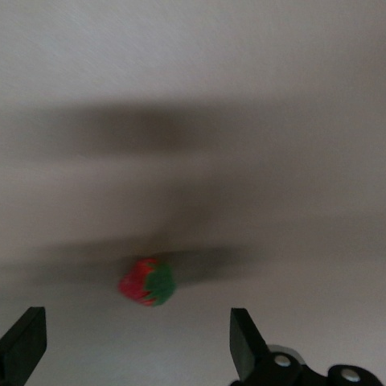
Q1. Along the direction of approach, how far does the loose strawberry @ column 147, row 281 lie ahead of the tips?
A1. 3.6 cm

